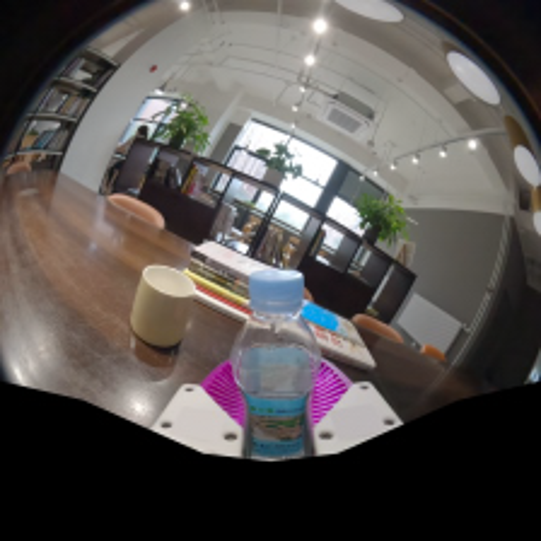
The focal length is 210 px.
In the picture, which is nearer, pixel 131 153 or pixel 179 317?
pixel 179 317

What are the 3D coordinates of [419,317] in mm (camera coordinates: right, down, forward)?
(2669, 862, 3047)

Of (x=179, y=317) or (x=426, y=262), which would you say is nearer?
(x=179, y=317)

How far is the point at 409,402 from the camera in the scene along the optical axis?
0.377 metres

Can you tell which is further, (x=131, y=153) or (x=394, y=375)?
(x=131, y=153)

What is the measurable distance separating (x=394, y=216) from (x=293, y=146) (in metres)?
5.174

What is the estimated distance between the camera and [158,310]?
237 millimetres

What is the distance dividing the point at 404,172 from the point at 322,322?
6.301 meters

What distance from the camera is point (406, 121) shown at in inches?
107.12

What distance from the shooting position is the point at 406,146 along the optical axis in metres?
3.527

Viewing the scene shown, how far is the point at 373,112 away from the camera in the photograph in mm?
2444

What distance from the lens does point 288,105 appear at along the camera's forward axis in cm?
466.0

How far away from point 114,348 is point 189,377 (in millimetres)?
109

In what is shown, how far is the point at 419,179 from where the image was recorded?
4385 mm

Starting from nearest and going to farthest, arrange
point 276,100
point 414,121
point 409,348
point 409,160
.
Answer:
point 409,348, point 414,121, point 409,160, point 276,100

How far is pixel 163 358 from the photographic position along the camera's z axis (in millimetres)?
240

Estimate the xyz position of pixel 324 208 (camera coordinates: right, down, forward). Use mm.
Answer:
(1608, -1830, 6027)

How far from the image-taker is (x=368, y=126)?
8.729 feet

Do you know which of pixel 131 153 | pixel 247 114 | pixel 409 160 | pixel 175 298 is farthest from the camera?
pixel 247 114

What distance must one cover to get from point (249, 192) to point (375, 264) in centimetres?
482.9

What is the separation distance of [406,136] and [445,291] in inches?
132.77

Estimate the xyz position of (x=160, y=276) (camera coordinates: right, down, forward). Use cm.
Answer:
(-16.6, 1.0, 28.6)

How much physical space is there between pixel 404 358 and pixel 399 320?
354.4 cm
